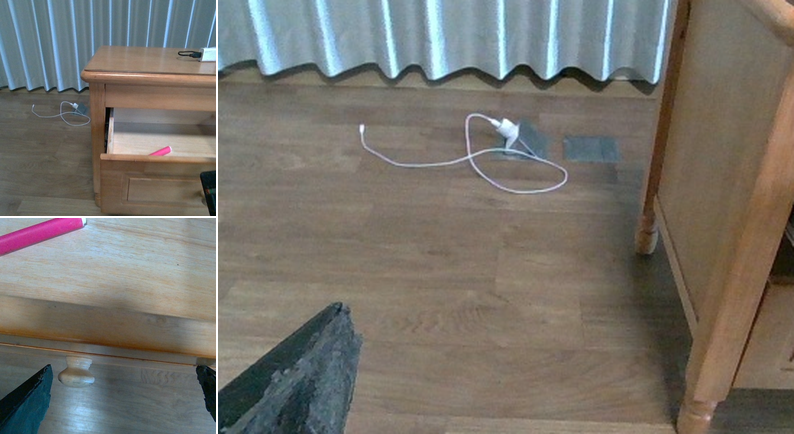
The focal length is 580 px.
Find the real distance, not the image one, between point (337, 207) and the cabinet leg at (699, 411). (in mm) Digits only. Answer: 742
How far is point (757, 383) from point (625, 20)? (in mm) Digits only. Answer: 1091
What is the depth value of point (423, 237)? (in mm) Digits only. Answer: 1024
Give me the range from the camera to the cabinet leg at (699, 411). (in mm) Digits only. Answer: 644
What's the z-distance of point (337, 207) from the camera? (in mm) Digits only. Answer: 1100
